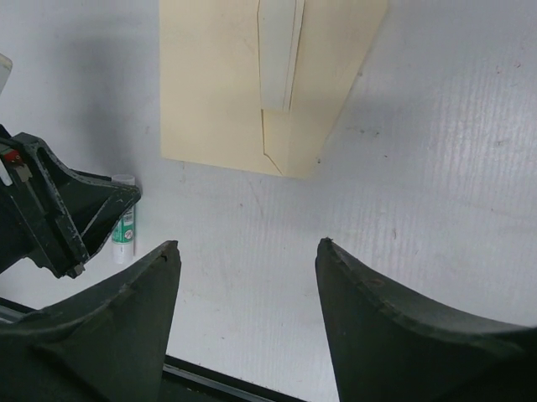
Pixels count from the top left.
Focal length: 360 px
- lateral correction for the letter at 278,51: right
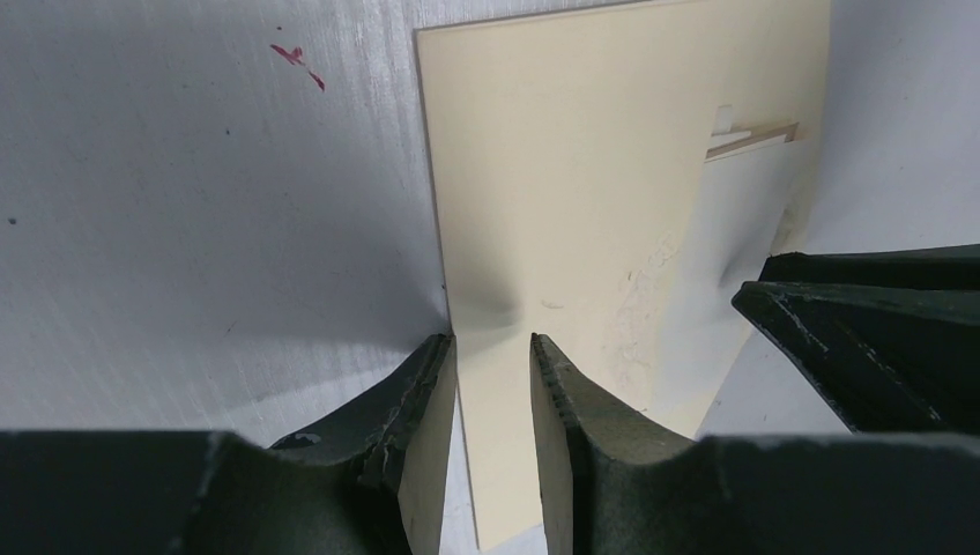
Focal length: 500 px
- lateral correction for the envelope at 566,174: right
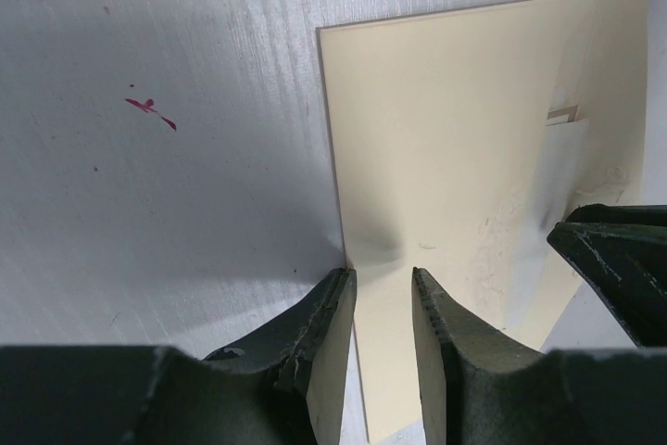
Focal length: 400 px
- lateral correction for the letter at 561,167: right
